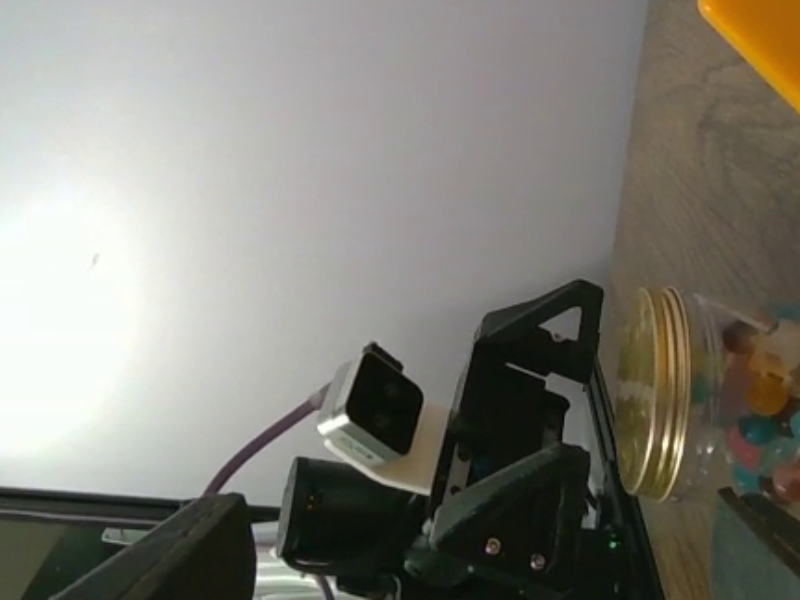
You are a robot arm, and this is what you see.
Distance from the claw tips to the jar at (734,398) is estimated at 0.19 m.
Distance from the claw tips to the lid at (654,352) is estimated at 0.18 m.
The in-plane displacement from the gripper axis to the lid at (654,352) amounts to 0.06 m right and 0.06 m down.
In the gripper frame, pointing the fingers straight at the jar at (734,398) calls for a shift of 0.09 m right and 0.08 m down.
